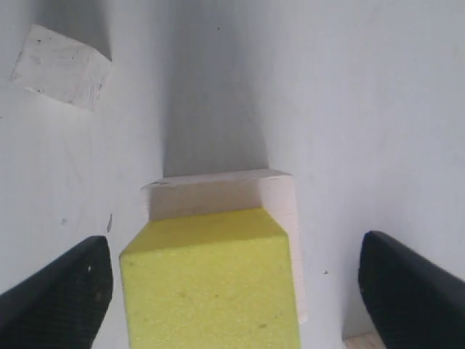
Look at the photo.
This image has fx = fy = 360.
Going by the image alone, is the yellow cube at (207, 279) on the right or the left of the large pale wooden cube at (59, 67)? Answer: right
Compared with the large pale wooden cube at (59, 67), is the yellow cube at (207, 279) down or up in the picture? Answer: down
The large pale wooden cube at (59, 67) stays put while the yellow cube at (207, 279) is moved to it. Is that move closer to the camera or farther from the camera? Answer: farther
